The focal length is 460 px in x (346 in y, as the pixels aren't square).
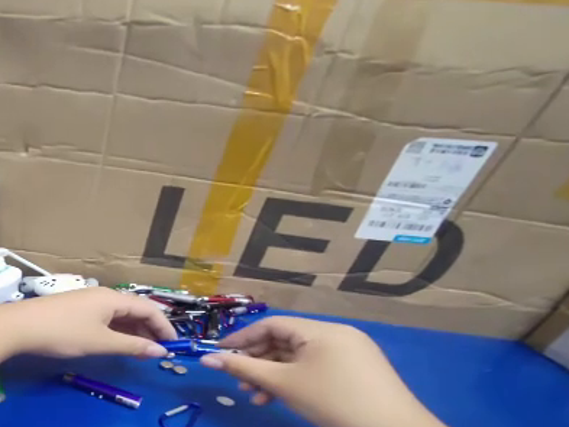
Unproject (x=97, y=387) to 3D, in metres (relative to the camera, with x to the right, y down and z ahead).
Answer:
(-0.120, 0.159, 0.291)

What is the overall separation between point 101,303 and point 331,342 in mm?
142

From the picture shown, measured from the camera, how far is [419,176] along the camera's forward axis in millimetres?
572

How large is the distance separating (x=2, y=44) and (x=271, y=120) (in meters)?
0.267

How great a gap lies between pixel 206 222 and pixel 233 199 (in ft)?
0.131

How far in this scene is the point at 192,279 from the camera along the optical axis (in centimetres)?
55.7

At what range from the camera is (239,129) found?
1.684 ft

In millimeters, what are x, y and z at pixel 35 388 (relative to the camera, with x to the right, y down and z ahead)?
(-160, 155, 267)

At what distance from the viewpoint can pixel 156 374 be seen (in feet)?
1.124

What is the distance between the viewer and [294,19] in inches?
19.23

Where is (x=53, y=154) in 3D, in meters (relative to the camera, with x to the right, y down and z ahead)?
(-0.227, -0.092, 0.470)

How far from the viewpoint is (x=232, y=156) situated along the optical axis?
523 millimetres

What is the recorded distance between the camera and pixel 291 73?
0.506 metres

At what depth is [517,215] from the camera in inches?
24.15

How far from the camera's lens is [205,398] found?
0.328 meters
